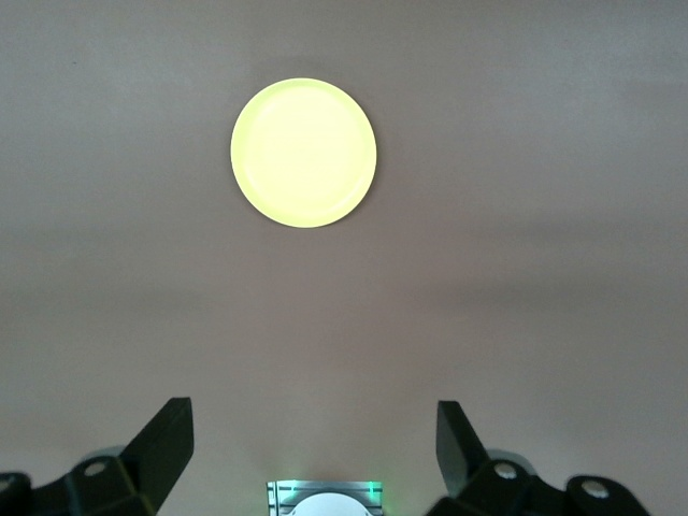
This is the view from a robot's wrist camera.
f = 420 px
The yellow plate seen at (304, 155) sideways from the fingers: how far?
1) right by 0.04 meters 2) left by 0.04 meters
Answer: 2)
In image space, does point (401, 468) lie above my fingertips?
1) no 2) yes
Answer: 1)
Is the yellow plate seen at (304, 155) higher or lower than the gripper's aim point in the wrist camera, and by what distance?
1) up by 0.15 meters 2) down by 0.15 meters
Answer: 1)
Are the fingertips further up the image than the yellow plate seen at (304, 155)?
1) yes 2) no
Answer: 2)
